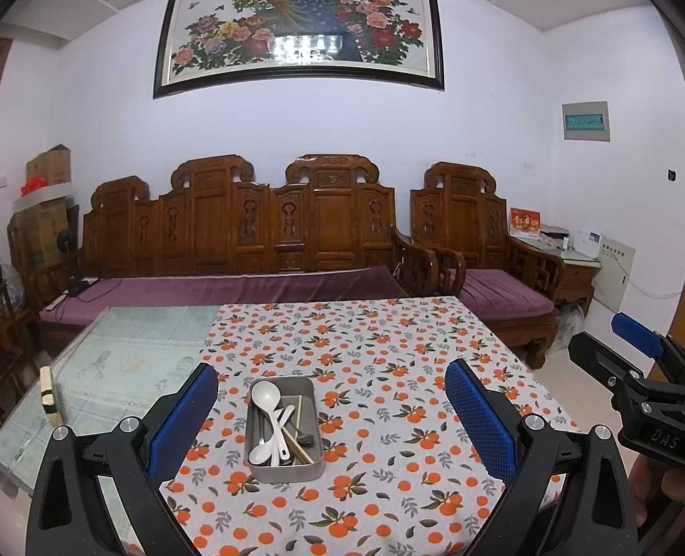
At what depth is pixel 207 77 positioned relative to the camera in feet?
4.035

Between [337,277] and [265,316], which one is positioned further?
[337,277]

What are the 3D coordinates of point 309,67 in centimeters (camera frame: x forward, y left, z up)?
(129.5, 17.5, 121.3)

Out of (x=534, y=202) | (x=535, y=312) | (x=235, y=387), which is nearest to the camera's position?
(x=235, y=387)

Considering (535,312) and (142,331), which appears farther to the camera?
(535,312)

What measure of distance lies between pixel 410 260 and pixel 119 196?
180.3 centimetres

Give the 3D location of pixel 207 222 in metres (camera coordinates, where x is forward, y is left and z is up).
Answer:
(1.464, 0.765, 0.320)

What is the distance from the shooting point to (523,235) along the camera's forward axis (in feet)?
5.436

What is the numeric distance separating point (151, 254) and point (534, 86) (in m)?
2.948

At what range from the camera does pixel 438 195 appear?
159.2cm

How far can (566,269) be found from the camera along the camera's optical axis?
4.110 ft

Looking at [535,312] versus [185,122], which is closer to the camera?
[535,312]

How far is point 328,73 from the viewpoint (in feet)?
4.338

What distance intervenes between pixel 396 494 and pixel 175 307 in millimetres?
896

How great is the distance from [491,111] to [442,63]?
455 millimetres

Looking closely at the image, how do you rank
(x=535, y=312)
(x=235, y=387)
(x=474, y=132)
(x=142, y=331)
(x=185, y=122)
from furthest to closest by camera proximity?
1. (x=474, y=132)
2. (x=185, y=122)
3. (x=535, y=312)
4. (x=142, y=331)
5. (x=235, y=387)

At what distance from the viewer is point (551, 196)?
1.673 m

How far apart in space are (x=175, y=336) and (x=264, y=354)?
296mm

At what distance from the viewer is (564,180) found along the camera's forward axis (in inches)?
61.71

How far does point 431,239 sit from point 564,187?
124.9cm

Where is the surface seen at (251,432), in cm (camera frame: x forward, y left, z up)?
(42.2, 15.7, -26.8)

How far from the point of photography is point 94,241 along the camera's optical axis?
4.454ft

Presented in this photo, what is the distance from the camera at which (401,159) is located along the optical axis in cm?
154.4
